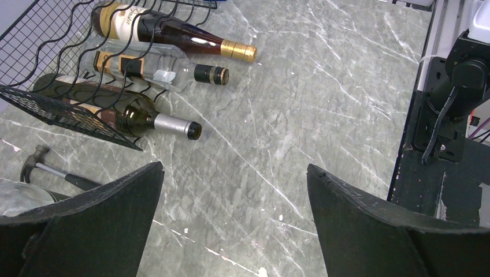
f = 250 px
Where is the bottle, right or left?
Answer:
left
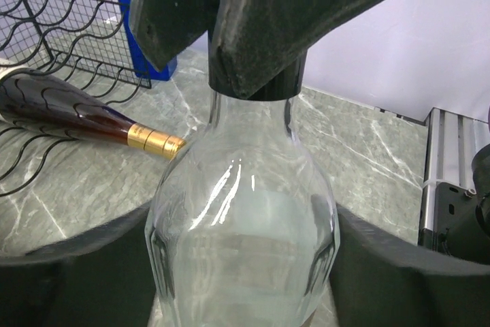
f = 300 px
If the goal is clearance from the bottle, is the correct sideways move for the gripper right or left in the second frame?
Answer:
right
